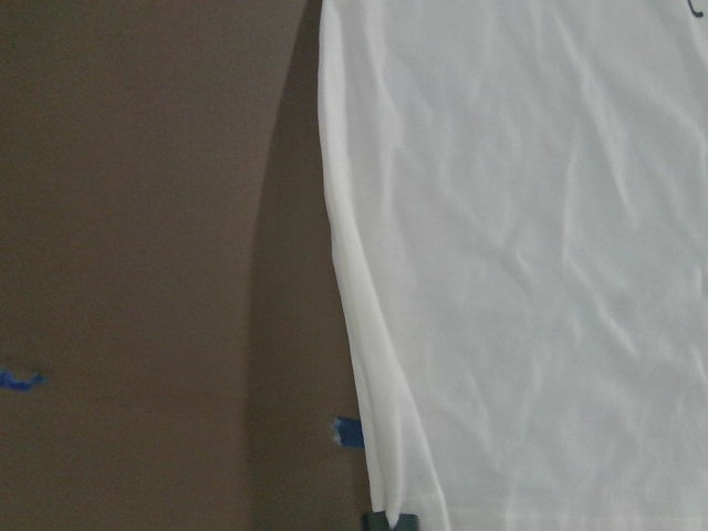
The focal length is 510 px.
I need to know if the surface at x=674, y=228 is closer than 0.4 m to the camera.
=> yes
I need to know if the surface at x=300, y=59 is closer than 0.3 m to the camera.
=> yes
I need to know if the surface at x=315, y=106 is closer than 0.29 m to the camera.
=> yes
